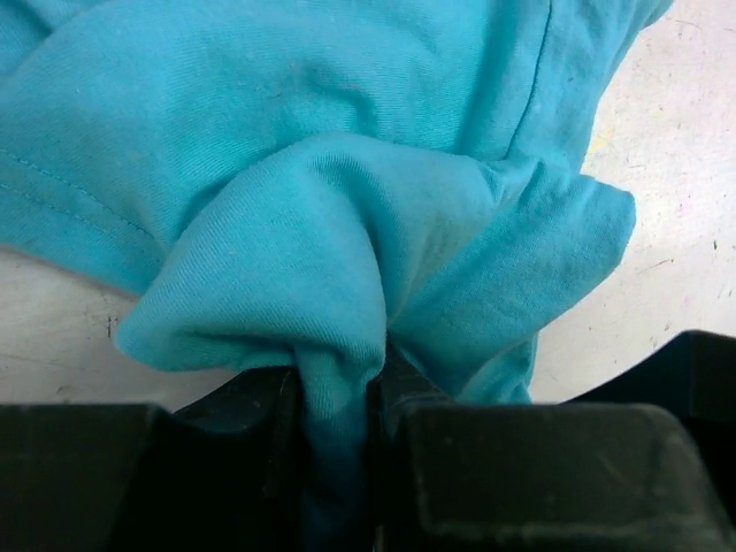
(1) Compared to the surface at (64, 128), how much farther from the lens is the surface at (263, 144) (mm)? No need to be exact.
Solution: Close to 28 millimeters.
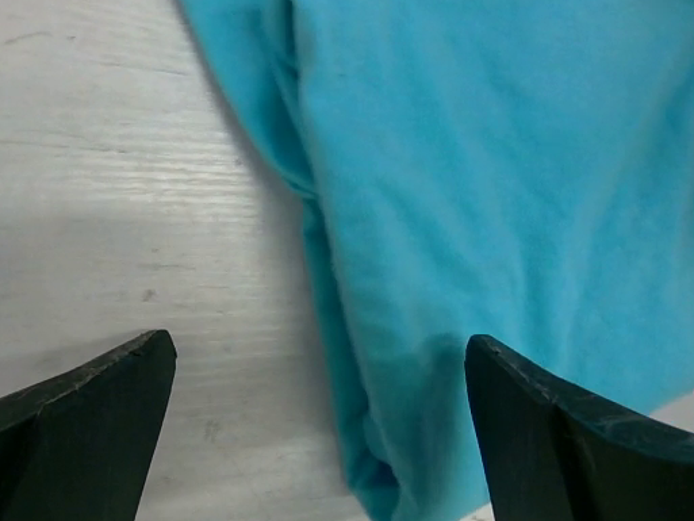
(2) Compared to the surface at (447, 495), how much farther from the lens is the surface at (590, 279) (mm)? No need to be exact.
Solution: Close to 37 millimeters.
